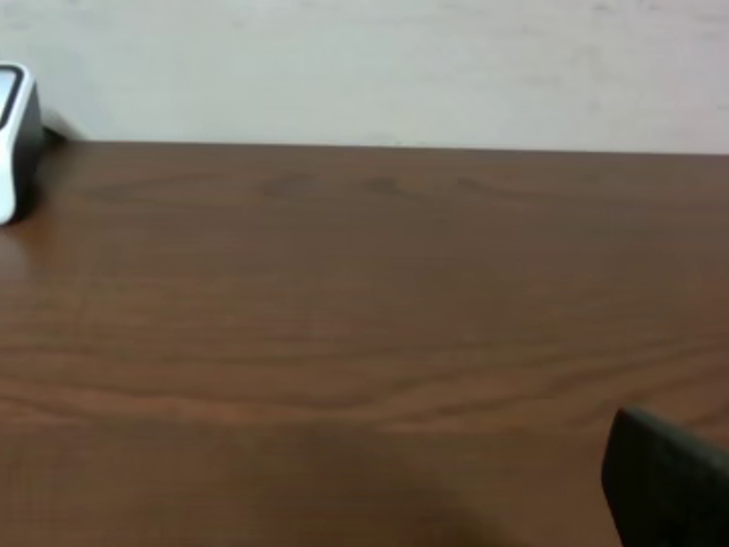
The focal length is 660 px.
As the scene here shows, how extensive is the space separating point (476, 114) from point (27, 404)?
460 mm

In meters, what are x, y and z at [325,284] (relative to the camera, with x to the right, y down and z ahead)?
(-0.027, 0.007, 0.429)

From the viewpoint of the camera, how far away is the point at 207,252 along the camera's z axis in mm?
444

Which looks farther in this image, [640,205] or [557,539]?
[640,205]

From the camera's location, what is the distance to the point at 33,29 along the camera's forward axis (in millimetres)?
518

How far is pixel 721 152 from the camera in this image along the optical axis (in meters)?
0.67

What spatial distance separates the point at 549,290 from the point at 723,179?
0.28 m

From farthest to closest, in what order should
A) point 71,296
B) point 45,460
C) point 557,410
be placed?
1. point 71,296
2. point 557,410
3. point 45,460

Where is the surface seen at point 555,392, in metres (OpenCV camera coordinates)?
(0.099, 0.062, 0.371)

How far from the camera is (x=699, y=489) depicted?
8.3 centimetres

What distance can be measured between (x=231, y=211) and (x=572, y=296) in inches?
9.67

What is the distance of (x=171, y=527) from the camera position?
0.883 ft

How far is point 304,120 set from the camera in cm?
59.9

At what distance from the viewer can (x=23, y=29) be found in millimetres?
516

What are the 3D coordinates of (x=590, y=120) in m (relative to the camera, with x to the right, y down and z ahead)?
(0.203, -0.141, 0.636)

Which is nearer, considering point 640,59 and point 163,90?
point 163,90

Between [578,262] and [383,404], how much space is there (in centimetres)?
20.9

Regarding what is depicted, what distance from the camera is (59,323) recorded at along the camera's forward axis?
36.5 centimetres

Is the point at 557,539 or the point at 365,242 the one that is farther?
the point at 365,242

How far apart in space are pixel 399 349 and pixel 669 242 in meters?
0.26

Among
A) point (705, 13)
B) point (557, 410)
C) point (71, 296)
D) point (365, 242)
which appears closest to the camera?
point (557, 410)

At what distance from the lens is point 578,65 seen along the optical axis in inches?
23.81

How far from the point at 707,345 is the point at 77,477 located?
1.169ft
